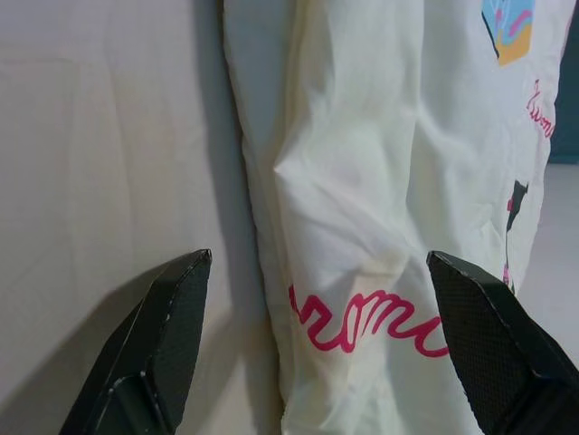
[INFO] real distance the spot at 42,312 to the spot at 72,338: 1 centimeter
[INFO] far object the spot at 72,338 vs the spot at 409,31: The spot at 409,31
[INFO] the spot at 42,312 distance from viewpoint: 9 centimeters
